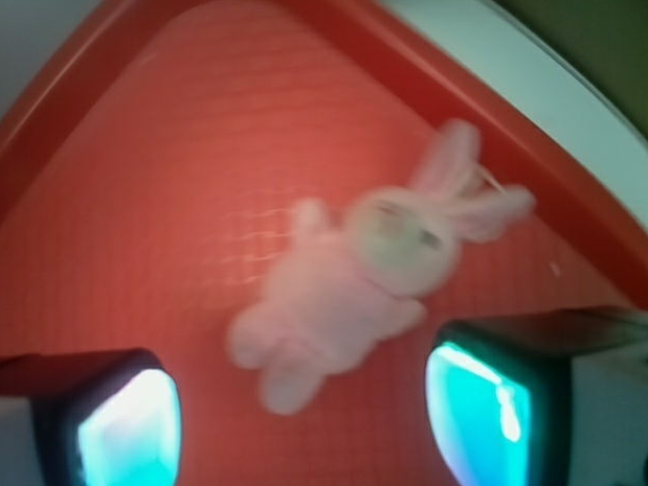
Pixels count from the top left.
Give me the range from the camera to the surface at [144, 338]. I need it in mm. It's 135 mm away.
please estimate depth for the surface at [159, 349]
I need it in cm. The depth is 13.4 cm.
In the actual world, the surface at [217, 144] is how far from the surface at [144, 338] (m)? That's roughly 0.085 m.
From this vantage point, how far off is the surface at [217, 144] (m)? The depth is 0.141 m.
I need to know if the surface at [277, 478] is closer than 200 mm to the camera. yes
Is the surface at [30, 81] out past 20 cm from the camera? no
